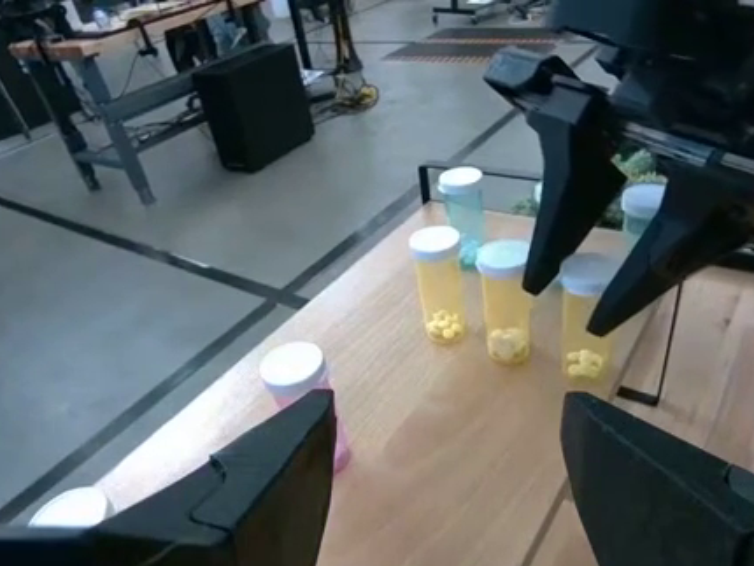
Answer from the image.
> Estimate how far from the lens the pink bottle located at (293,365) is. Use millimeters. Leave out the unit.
228
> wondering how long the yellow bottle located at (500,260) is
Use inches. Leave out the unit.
2.6
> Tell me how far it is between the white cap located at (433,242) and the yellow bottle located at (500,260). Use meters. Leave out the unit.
0.038
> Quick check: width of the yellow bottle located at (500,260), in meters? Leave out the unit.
0.022
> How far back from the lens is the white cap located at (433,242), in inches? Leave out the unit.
11.4
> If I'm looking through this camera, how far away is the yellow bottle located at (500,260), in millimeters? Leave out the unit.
270
